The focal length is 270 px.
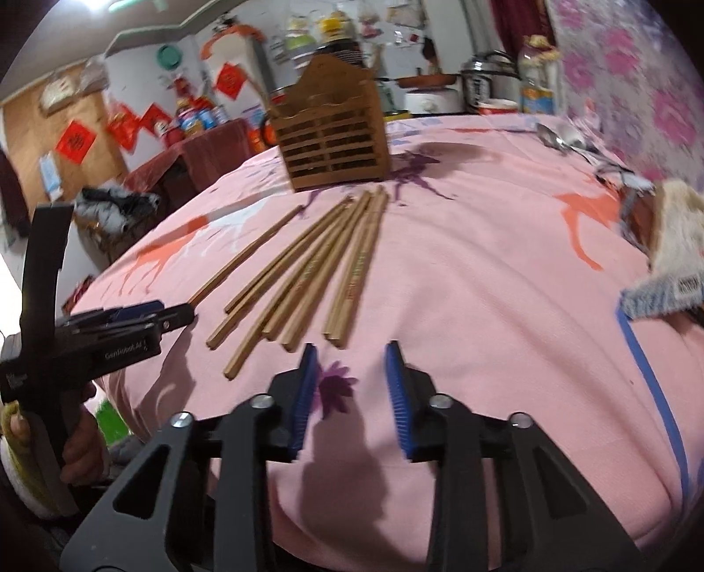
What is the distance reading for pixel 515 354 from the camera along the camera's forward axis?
0.111m

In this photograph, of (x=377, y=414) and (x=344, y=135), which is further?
(x=344, y=135)

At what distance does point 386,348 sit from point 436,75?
3.201 feet

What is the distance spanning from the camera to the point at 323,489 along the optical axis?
8.4 cm

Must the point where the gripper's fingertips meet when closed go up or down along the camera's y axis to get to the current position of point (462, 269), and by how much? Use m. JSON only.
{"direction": "up", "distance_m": 0.044}

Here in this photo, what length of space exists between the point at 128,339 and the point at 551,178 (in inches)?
16.32

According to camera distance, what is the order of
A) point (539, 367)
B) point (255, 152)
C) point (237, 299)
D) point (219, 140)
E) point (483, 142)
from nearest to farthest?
point (539, 367) → point (237, 299) → point (483, 142) → point (219, 140) → point (255, 152)

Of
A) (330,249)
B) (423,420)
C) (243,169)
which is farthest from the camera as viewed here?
(243,169)

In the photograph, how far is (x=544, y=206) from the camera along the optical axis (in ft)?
0.644

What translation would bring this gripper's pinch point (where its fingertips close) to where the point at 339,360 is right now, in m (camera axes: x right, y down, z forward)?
(-0.008, 0.004, 0.007)

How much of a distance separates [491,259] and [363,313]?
0.309 feet

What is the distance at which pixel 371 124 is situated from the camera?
0.961 ft

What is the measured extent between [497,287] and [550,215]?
112 millimetres

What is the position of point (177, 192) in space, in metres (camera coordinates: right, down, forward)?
(-1.586, -0.807, 1.981)

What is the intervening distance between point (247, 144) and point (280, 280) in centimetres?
229.9

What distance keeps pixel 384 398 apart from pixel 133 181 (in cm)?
241.8

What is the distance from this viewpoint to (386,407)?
0.357ft

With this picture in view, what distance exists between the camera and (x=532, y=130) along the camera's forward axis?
448mm

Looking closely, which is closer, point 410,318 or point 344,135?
point 410,318

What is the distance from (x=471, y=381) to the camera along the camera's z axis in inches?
4.24

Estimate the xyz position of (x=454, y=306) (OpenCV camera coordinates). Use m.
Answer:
(0.057, 0.014, 0.145)

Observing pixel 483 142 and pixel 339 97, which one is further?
pixel 483 142

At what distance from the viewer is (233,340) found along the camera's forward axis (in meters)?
0.167

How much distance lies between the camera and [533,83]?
502 mm

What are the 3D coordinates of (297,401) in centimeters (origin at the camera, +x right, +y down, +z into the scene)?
(-1.7, 3.7, 7.6)

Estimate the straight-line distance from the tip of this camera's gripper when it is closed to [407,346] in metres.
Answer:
0.027

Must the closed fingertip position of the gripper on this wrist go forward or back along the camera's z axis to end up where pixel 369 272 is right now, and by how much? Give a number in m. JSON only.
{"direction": "forward", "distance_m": 0.059}
